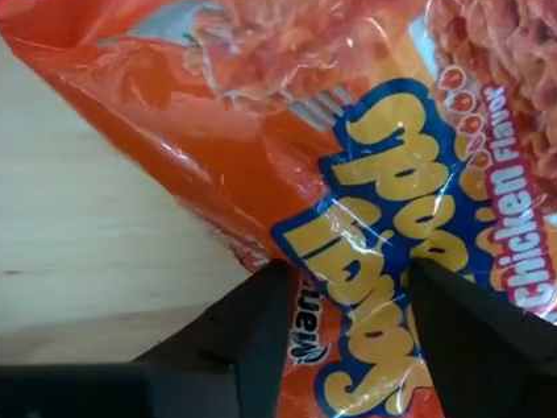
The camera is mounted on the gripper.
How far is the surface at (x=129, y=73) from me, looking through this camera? The depth is 83 mm.
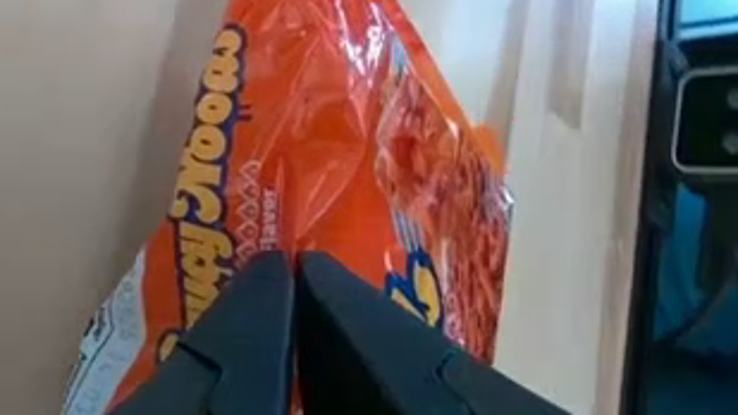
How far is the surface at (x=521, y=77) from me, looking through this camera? The depth is 279 mm.
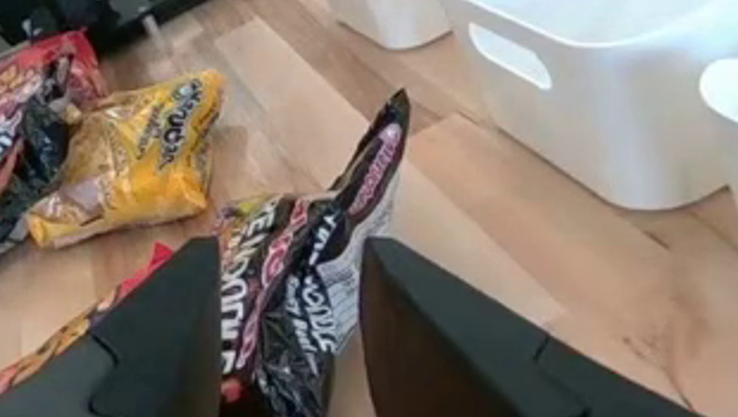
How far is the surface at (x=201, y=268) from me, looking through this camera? The depth is 92 mm.
